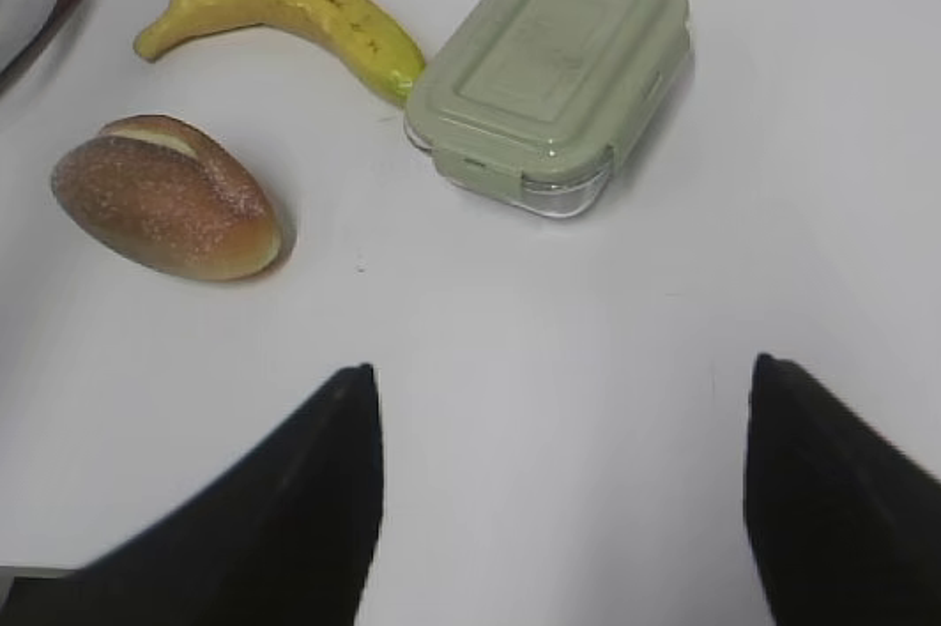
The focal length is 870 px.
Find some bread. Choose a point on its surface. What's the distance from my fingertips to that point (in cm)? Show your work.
Where the fingertips would meet: at (562, 425), depth ≈ 12.1 cm
Bread: at (151, 186), depth ≈ 37.8 cm
Ahead = object depth - fingertip depth = 37.8 - 12.1 = 25.7 cm
Right of the fingertips ≈ -18.0 cm
Down from the fingertips ≈ -5.0 cm
Distance = √(ahead² + right² + down²) = √(25.7² + (-18.0)² + (-5.0)²) = 31.8 cm
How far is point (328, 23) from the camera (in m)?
0.47
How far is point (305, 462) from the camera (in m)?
0.09
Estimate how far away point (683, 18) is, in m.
0.42
